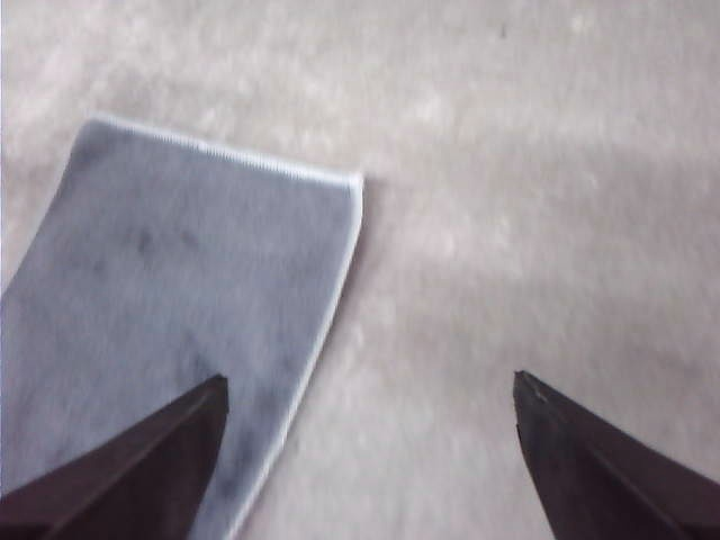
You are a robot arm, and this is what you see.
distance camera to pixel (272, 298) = 27.2 centimetres
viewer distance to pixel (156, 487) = 8.9 centimetres
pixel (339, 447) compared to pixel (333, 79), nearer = pixel (339, 447)
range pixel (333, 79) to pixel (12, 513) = 28.4 centimetres
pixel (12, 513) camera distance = 6.8 centimetres
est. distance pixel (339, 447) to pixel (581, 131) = 19.2 centimetres
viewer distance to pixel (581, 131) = 25.1 centimetres
